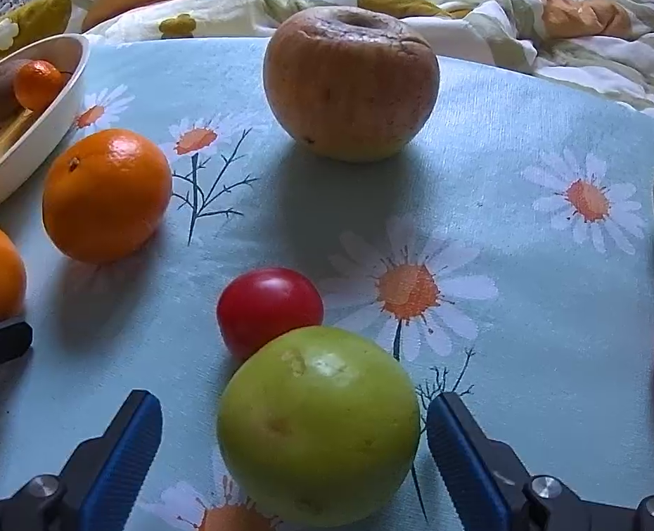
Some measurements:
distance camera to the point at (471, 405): 12.9cm
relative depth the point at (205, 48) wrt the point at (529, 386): 13.8cm
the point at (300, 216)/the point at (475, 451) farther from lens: the point at (300, 216)
